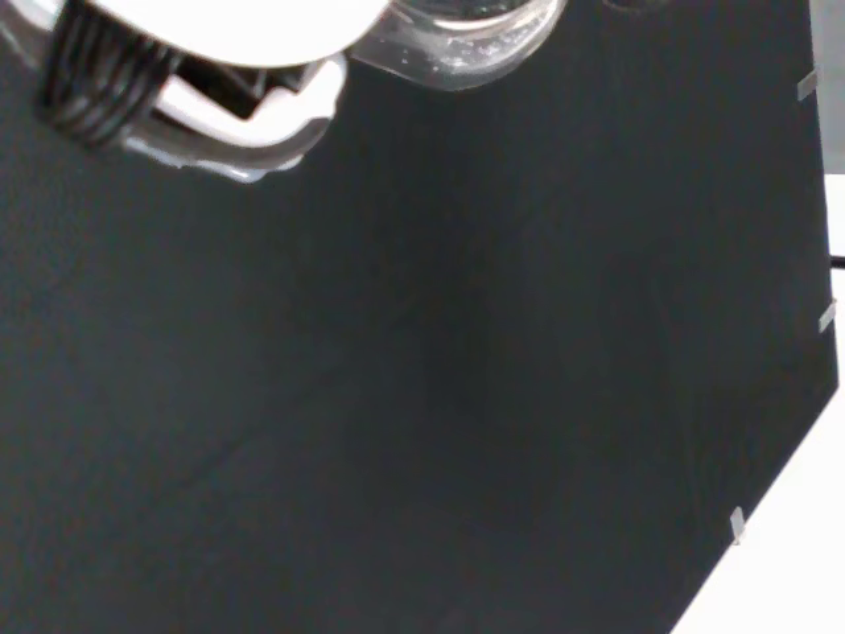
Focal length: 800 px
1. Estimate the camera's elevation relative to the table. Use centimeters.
35.9
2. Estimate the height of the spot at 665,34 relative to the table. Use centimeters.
0.0
